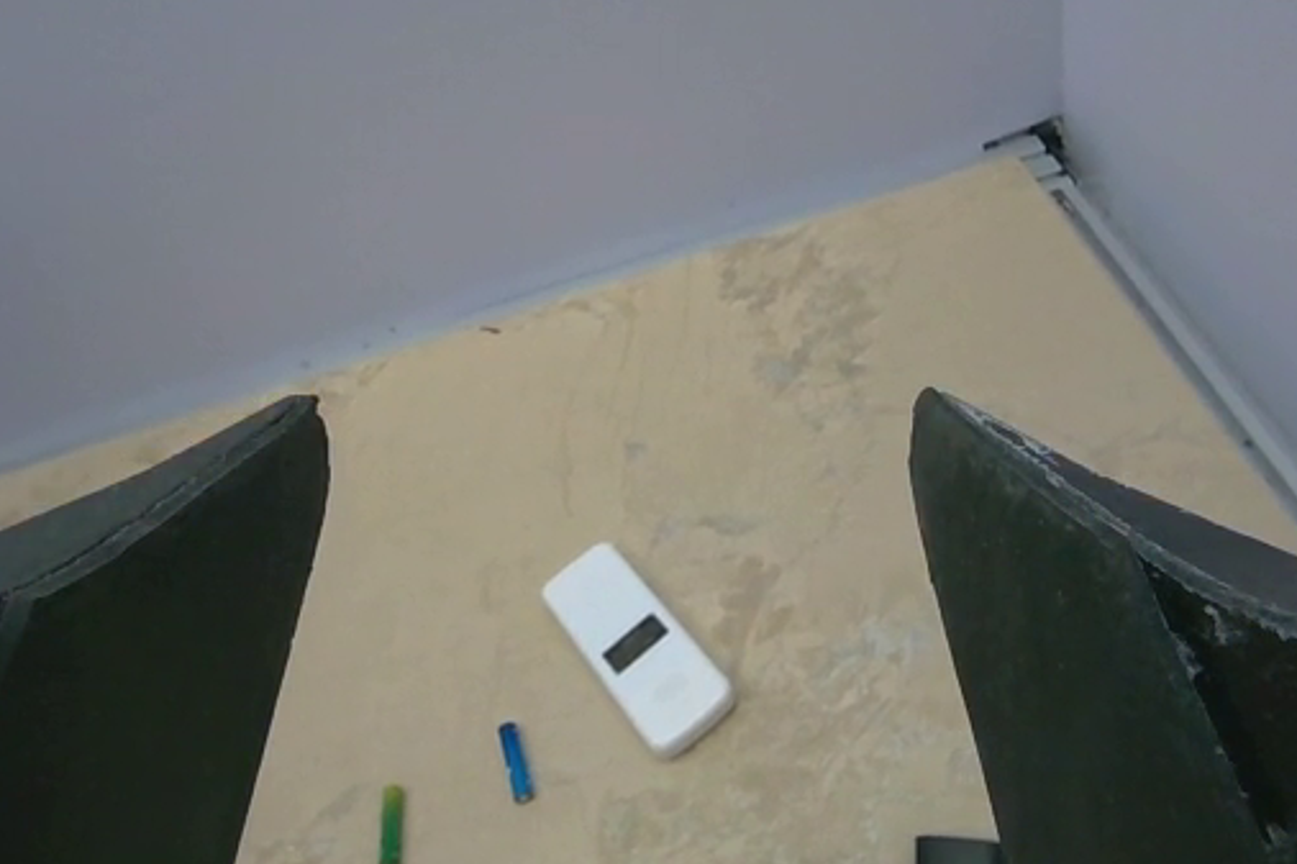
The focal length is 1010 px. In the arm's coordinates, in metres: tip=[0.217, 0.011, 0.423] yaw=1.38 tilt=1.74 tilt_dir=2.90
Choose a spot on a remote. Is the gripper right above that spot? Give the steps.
Remote: at (667, 688)
Spot straight below the gripper: below the image
Offset right in the image ~ -0.101 m
Offset up in the image ~ 0.173 m
Image right, in the arm's axes = (cos(yaw), sin(yaw)) = (cos(1.38), sin(1.38)) = (0.190, 0.982)
Image up, in the arm's axes = (-sin(yaw), cos(yaw)) = (-0.982, 0.190)
Move = offset right * image right + offset up * image up = -0.101 * (0.190, 0.982) + 0.173 * (-0.982, 0.190) = (-0.189, -0.066) m
New position = tip + move = (0.217, 0.011) + (-0.189, -0.066) = (0.028, -0.055) m
Length of the move = sqrt((-0.189)**2 + (-0.066)**2) = 0.200 m
Lined up (within 0.02 m)? 0.200 >= 0.02, so no
